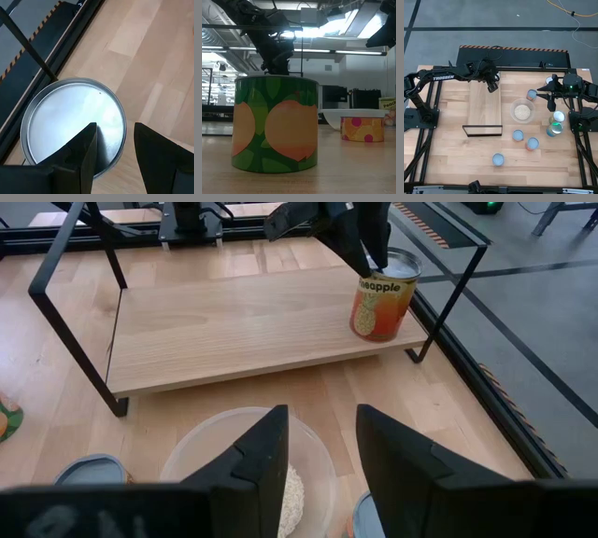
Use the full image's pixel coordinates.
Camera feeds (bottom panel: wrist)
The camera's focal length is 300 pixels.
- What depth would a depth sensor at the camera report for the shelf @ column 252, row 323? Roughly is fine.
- 0.41 m
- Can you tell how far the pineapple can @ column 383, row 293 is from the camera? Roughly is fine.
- 0.35 m
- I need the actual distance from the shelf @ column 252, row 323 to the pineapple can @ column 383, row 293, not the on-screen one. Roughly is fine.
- 0.17 m
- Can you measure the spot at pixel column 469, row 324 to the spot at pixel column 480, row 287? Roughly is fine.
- 0.49 m
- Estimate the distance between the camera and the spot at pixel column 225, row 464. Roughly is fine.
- 0.06 m
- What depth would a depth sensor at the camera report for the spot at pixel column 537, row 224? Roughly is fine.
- 2.96 m
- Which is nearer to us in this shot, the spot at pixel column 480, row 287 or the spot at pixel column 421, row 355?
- the spot at pixel column 421, row 355
